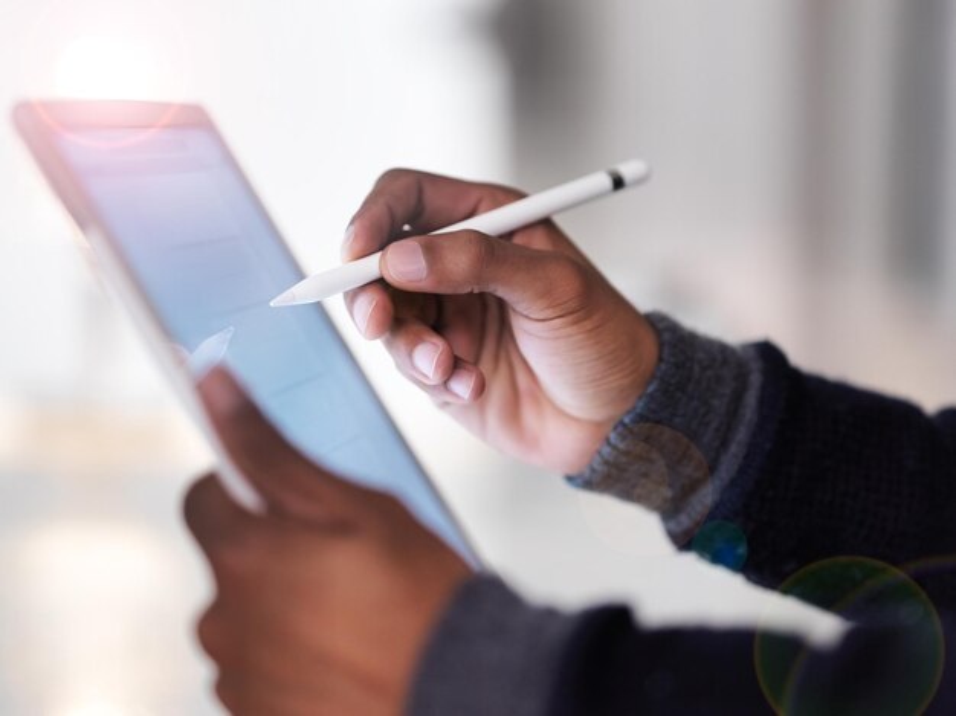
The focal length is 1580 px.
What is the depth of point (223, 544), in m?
0.588
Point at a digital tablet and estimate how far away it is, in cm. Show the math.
Position in the image: (220, 289)
Edge pixels: (64, 101), (472, 564)
Size in pixels = √((472 - 64)² + (564 - 101)²) = 617 px
Real size ≈ 23.1 cm
Depth = focal length × real size / size in pixels = 1580 × 23.1 / 617 = 59.2 cm
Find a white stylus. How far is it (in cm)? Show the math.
Position in the image: (477, 223)
Edge pixels: (269, 303), (648, 168)
Size in pixels = √((648 - 269)² + (303 - 168)²) = 402 px
Real size ≈ 16.1 cm
Depth = focal length × real size / size in pixels = 1580 × 16.1 / 402 = 63.3 cm
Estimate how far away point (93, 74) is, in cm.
64.6
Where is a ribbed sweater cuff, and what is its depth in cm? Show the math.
Position in the image: (681, 429)
Edge pixels: (645, 506), (724, 344)
Size in pixels = √((724 - 645)² + (506 - 344)²) = 180 px
Real size ≈ 7.8 cm
Depth = focal length × real size / size in pixels = 1580 × 7.8 / 180 = 68.5 cm
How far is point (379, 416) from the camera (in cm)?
62.6
